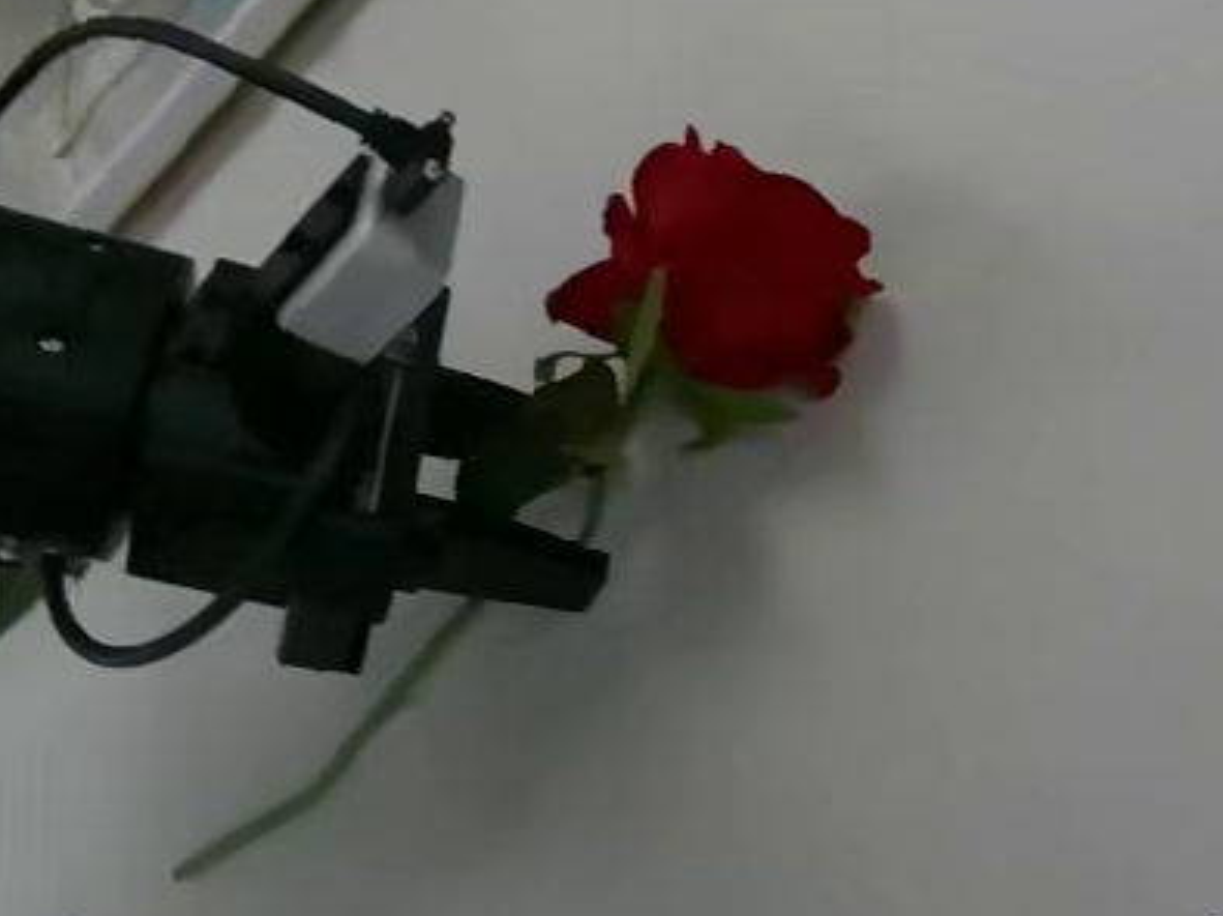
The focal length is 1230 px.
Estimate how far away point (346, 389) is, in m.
0.303
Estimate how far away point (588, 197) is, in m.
0.464
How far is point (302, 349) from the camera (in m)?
0.301
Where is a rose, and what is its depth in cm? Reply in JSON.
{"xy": [749, 277], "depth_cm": 31.7}
